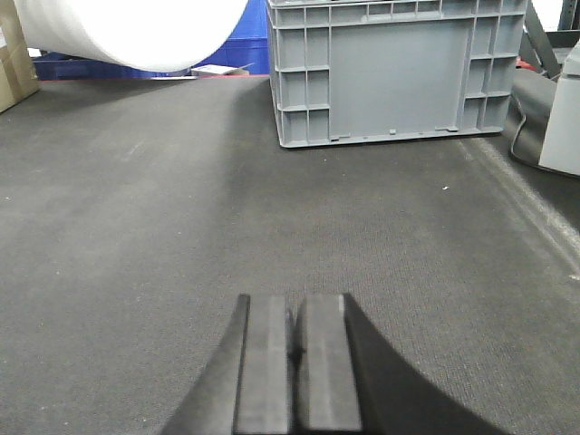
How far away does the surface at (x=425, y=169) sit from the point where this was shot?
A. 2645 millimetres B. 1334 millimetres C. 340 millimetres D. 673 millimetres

D

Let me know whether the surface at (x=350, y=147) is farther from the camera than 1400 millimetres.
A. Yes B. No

B

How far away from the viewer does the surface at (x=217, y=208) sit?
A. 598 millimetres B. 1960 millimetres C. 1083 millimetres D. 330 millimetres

A

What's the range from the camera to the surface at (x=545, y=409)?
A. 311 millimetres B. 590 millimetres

A

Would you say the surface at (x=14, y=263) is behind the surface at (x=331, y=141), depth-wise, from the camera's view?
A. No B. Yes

A

